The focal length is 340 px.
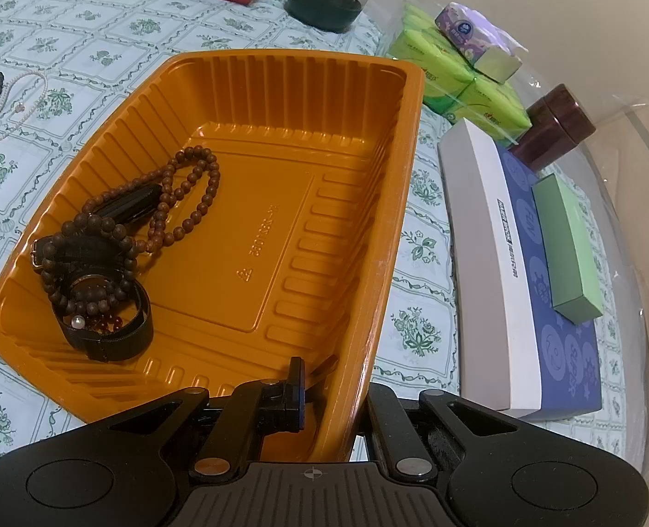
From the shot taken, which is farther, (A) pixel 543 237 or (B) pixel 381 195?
(A) pixel 543 237

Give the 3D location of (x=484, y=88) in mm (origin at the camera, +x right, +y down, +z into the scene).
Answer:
(243, -267, 433)

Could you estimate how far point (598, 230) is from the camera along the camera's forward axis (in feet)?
2.386

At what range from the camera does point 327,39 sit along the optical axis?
443mm

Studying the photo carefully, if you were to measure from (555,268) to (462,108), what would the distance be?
279mm

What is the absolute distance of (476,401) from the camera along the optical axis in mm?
261

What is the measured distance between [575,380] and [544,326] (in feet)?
0.294

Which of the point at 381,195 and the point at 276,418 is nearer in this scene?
the point at 276,418

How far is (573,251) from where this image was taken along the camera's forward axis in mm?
325

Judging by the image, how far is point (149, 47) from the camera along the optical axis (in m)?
0.296

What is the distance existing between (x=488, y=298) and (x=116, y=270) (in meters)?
0.299

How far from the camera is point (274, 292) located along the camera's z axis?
0.628 ft

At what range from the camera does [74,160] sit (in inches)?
6.90

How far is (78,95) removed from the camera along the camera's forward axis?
9.33 inches

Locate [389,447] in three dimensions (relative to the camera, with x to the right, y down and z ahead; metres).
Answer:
(0.014, 0.038, 0.063)

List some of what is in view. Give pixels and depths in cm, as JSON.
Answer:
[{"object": "black strap watch", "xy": [108, 346], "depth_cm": 15.0}]

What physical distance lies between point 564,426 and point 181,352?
484 mm

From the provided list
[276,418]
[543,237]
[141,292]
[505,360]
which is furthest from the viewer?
[543,237]
